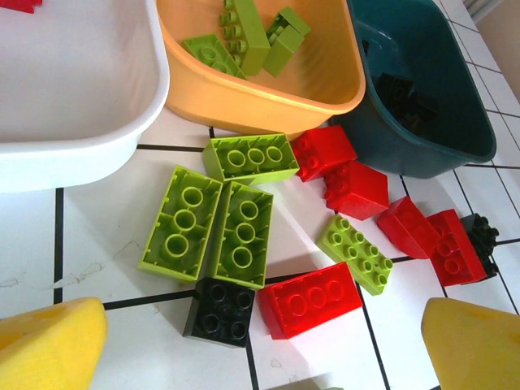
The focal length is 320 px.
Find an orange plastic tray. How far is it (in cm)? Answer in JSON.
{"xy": [320, 85], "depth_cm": 28.9}
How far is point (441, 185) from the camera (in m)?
0.355
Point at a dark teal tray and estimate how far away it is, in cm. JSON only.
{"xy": [409, 34], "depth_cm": 40.8}
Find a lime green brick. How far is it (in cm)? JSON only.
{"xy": [342, 243], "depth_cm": 24.7}
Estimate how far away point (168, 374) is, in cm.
17.1
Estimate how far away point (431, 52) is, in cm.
38.5
